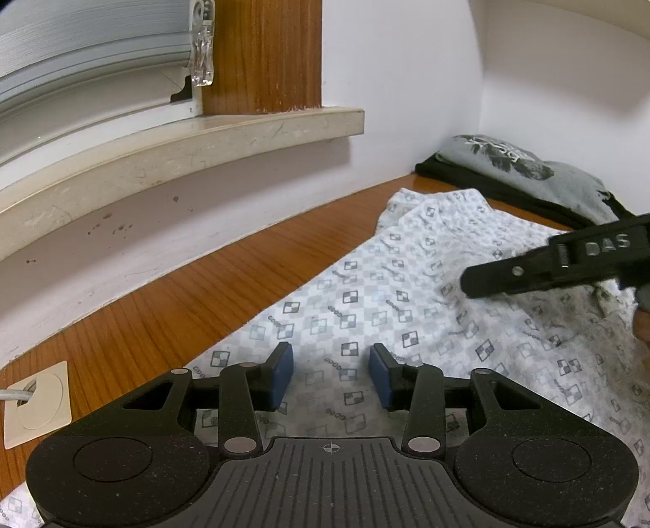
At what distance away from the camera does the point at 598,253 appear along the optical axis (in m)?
0.11

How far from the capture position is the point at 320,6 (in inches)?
8.80

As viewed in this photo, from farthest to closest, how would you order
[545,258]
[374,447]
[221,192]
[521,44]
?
1. [521,44]
2. [221,192]
3. [545,258]
4. [374,447]

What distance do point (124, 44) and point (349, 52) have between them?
0.763 ft

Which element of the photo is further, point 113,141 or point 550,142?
point 550,142

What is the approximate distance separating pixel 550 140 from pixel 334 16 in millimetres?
615

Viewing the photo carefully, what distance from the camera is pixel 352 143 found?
0.36 meters

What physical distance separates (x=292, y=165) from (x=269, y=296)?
0.15 metres

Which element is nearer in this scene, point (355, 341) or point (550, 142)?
point (355, 341)

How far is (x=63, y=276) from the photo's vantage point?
174mm

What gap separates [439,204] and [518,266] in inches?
6.54

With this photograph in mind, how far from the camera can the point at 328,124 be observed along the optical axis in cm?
27.3

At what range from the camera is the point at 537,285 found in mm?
139

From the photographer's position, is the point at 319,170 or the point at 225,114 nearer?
the point at 225,114

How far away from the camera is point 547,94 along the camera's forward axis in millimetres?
519

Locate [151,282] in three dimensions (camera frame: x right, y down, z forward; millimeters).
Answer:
(-145, 15, 235)

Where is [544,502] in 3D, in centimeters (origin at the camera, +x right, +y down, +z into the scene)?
(4.0, 4.3, 3.4)

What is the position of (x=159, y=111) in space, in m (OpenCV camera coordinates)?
(-0.171, -0.158, 0.267)

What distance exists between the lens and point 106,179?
0.15 metres

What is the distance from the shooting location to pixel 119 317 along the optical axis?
197 mm

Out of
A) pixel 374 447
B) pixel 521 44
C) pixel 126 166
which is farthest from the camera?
pixel 521 44

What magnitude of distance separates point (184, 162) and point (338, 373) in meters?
0.16

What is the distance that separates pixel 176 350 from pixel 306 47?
0.885 ft
